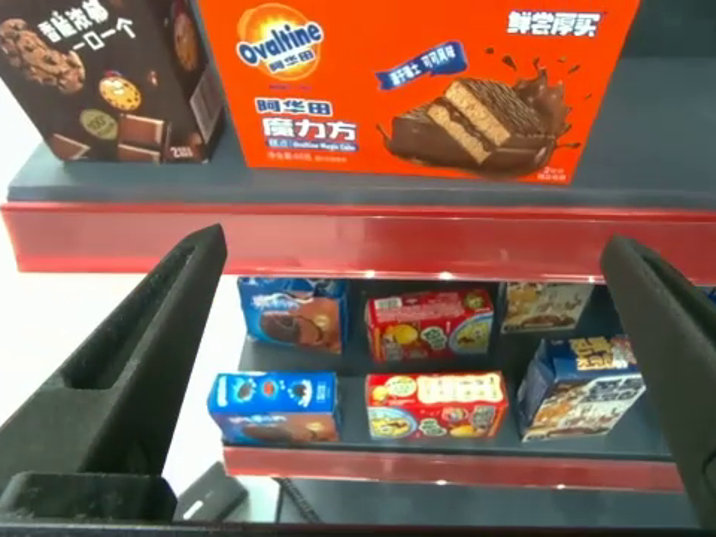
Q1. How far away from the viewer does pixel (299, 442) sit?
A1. 518 millimetres

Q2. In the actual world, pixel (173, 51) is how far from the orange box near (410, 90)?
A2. 97 millimetres

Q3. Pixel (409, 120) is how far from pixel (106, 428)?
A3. 175 millimetres

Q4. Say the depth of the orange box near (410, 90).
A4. 201 millimetres

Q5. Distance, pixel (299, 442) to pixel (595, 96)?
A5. 444 millimetres

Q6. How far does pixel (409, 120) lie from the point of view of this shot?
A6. 212 millimetres

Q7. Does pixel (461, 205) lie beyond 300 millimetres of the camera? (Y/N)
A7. N

